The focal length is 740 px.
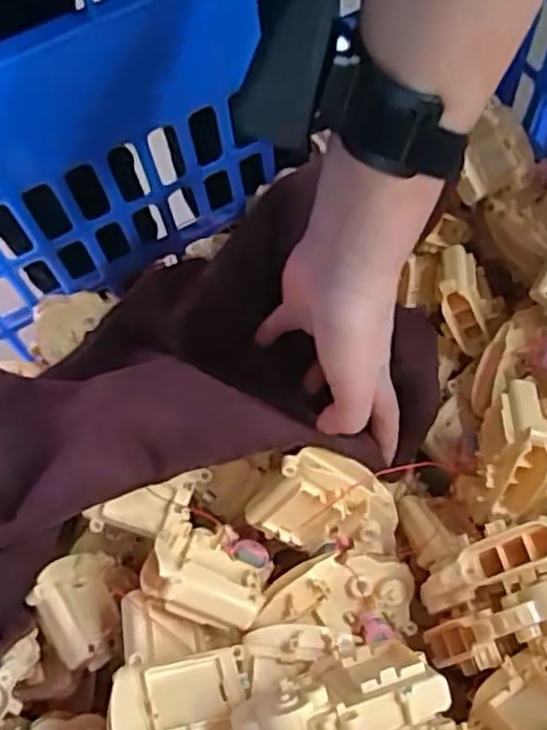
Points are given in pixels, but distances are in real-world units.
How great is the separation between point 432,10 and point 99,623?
1.209 feet

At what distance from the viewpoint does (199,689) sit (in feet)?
1.184

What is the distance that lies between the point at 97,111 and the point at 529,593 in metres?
0.371

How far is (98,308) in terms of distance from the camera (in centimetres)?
55.4

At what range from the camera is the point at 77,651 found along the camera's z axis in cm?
42.5

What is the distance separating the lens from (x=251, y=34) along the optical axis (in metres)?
0.468

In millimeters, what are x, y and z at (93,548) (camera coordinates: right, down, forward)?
(-118, 123, 488)

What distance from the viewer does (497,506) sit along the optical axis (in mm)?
427

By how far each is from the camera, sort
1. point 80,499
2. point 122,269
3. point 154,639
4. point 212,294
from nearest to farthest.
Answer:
point 154,639 < point 80,499 < point 212,294 < point 122,269

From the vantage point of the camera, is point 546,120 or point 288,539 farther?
point 546,120

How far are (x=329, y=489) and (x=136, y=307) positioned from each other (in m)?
0.209

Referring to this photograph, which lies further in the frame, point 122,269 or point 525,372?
point 122,269

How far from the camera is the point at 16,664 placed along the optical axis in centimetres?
41.7

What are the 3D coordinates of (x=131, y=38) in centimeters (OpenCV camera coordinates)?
(-7.7, -17.8, 44.0)

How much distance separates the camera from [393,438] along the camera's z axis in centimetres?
45.5

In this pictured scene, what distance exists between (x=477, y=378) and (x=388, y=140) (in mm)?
227

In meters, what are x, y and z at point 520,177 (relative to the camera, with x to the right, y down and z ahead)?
(0.178, -0.133, 0.535)

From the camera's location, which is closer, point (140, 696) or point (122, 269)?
point (140, 696)

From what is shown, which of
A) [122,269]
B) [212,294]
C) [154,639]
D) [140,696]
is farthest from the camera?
[122,269]

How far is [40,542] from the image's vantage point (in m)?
0.448

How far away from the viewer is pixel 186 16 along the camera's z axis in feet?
1.448

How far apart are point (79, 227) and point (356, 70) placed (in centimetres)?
26.4

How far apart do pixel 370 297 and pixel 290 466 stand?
0.114 meters
